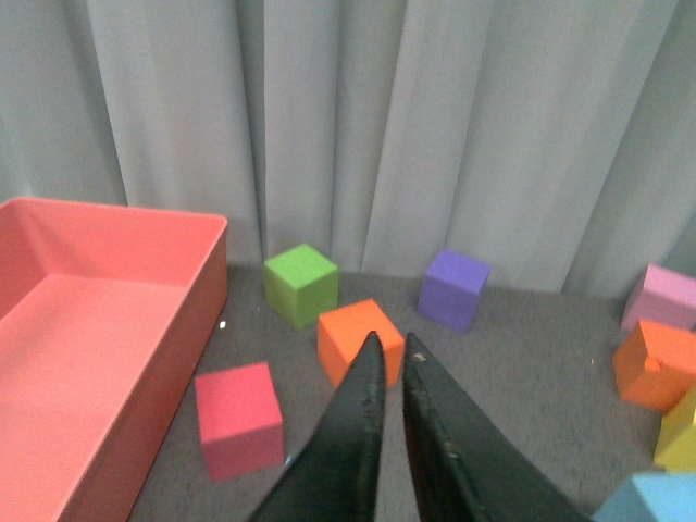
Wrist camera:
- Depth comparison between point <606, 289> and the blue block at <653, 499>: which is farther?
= point <606, 289>
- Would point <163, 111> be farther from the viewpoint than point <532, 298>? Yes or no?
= no
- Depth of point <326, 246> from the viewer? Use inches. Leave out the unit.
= 22.3
